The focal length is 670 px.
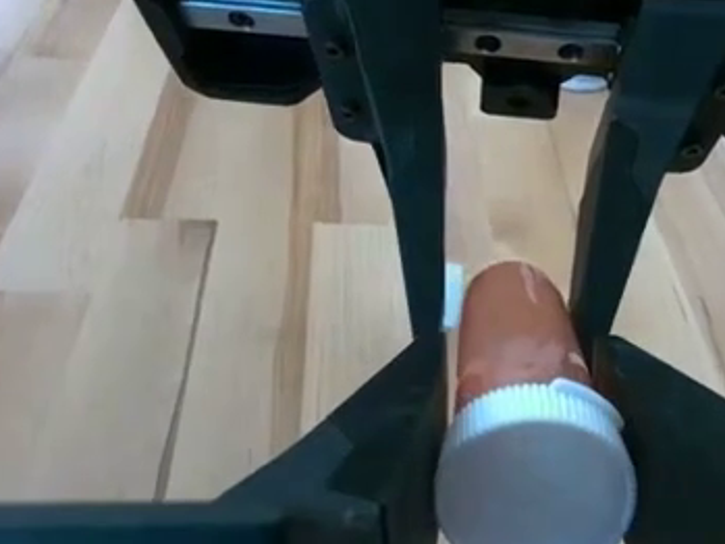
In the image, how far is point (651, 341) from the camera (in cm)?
28.6

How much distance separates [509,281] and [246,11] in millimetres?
93

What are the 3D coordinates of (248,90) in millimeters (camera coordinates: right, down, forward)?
(-31, -51, 194)

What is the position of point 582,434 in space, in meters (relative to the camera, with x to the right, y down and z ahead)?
(0.026, 0.020, 0.078)

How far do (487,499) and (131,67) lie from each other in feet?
1.255

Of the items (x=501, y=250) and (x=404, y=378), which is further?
(x=501, y=250)

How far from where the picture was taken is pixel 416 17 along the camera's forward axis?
0.133 m

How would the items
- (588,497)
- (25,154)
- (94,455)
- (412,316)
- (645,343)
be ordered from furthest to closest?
1. (25,154)
2. (645,343)
3. (94,455)
4. (412,316)
5. (588,497)

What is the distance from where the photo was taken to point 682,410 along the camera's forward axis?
7.3cm

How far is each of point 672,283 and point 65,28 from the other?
380 millimetres

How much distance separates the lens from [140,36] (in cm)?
42.7

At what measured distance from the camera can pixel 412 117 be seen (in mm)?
136

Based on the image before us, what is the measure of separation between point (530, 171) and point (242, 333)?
0.180m

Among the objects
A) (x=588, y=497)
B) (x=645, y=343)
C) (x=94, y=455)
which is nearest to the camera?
(x=588, y=497)

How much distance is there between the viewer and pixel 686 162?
161mm

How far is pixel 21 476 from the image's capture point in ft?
0.797

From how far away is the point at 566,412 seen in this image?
7.9 centimetres

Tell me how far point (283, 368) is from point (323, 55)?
14.9cm

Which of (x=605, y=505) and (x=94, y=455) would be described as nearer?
(x=605, y=505)

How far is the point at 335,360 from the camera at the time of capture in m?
0.277

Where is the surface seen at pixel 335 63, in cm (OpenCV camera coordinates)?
(-0.6, -4.8, 15.4)

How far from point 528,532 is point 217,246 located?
251mm

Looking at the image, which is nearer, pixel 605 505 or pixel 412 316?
pixel 605 505
